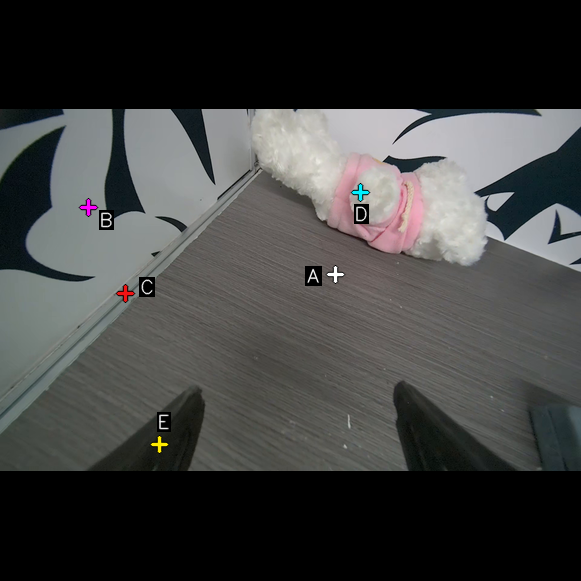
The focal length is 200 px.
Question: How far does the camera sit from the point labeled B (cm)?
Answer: 21.8

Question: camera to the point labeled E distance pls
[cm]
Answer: 7.3

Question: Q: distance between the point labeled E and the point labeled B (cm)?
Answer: 26.1

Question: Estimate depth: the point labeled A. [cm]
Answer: 27.6

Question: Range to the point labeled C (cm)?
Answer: 25.5

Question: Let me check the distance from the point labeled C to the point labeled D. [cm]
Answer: 31.4

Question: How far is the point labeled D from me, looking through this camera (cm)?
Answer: 24.7

